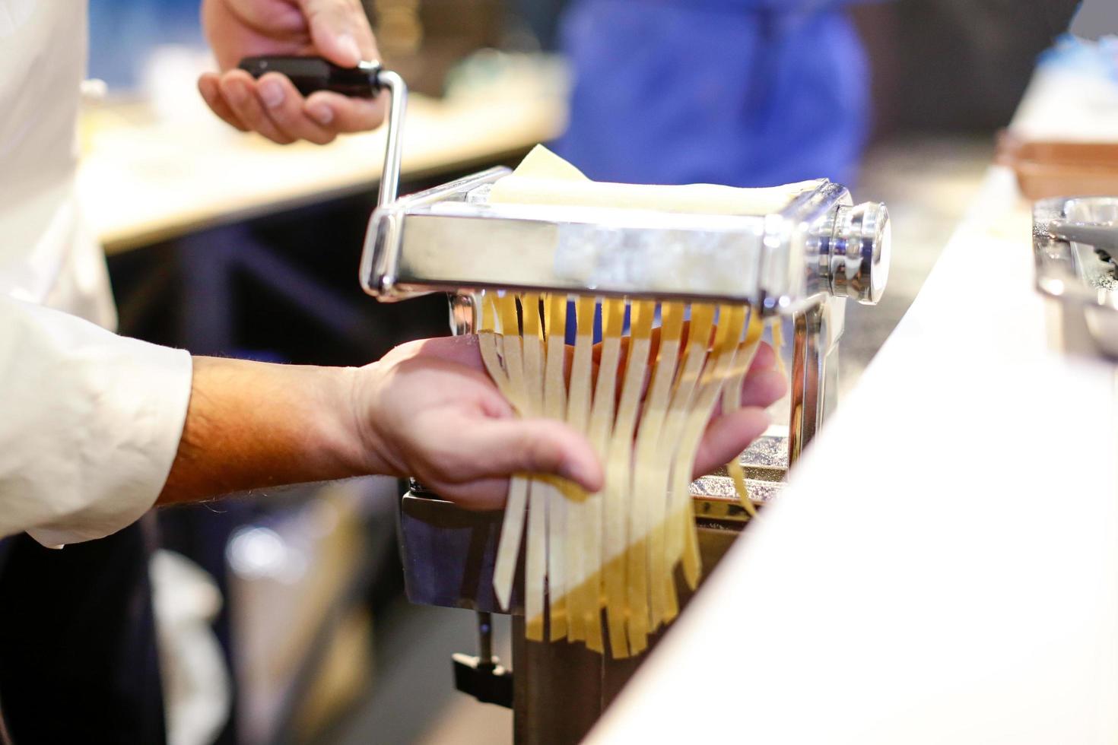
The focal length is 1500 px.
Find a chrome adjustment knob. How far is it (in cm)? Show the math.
Position in the image: (858, 252)
Edges: (853, 299), (863, 202)
Apparent size = sqrt((863 - 853)^2 + (299 - 202)^2) = 98 px
Actual size: about 4.5 cm
Depth = focal length * actual size / apparent size = 1500 * 4.5 / 98 = 68.9 cm
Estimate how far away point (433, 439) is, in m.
0.69
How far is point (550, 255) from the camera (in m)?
0.67
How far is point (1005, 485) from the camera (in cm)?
67.0
